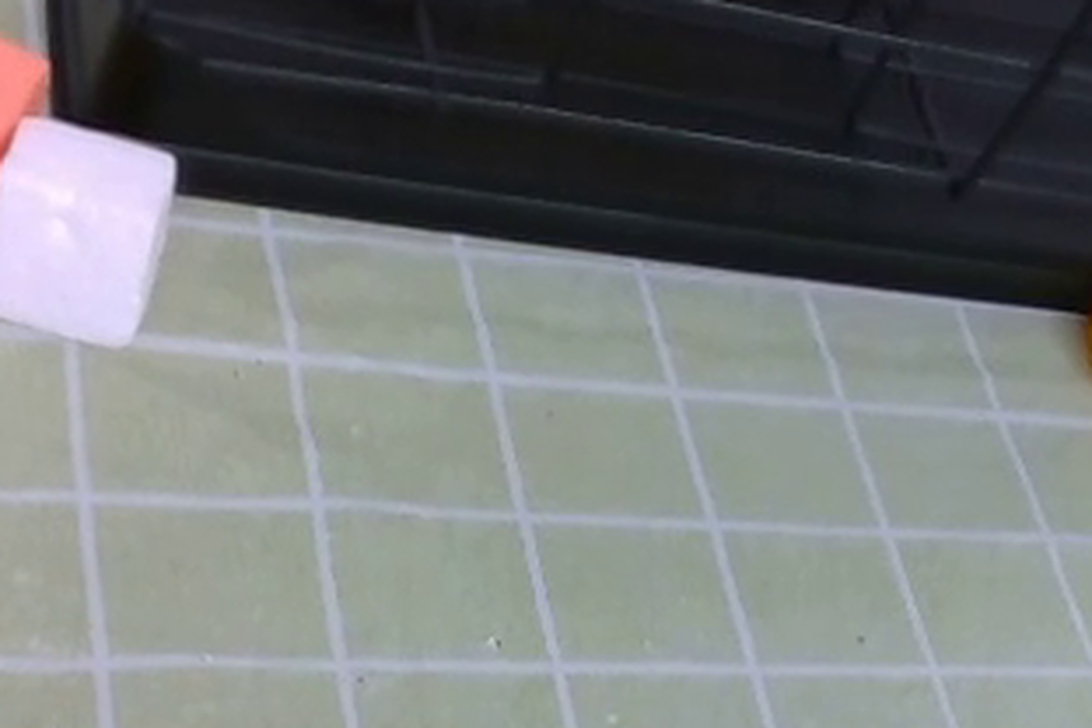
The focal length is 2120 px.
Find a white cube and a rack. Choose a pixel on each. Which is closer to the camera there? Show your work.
White cube: pixel (82, 201), depth ≈ 42.8 cm
Rack: pixel (960, 8), depth ≈ 63.8 cm
Compare the depths: 42.8 < 63.8
Closer: white cube
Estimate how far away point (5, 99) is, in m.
0.433
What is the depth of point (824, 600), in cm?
49.6
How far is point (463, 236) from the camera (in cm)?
51.6
